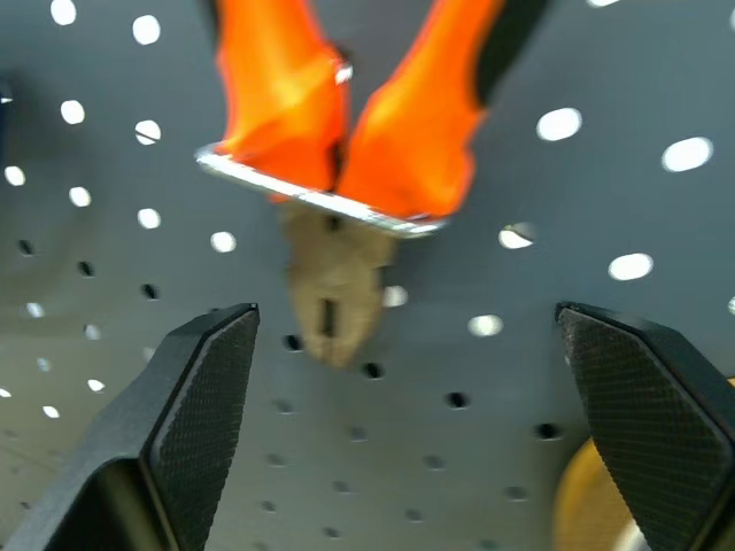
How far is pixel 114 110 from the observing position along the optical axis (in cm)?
12.2

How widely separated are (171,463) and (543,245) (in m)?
0.089

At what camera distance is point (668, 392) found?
0.067 metres

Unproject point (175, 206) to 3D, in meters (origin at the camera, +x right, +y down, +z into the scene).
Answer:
(-0.053, -0.019, 0.127)

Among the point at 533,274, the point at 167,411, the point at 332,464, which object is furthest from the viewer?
the point at 332,464

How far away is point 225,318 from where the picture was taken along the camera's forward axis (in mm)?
86

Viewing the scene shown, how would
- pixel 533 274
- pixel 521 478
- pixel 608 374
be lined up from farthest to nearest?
pixel 521 478 > pixel 533 274 > pixel 608 374

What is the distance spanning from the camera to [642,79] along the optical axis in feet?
0.297

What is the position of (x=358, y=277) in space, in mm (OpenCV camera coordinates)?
(-1, 1, 110)

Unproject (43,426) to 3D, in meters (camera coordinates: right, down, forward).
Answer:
(-0.132, 0.063, 0.185)

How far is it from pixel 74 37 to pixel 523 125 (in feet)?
0.385

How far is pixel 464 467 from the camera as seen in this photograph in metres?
0.137

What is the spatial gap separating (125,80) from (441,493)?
15.2 centimetres

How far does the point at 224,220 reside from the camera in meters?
0.124

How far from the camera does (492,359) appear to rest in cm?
12.1

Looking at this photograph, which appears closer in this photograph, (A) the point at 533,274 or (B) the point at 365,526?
(A) the point at 533,274

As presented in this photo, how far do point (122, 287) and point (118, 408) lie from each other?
9.3 centimetres

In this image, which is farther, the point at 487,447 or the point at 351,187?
the point at 487,447

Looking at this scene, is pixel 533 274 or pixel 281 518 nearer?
pixel 533 274

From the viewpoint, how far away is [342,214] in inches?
3.64

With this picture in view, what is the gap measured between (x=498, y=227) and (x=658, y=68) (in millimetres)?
44

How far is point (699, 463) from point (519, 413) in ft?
0.213

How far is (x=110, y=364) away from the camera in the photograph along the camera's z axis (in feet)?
0.520
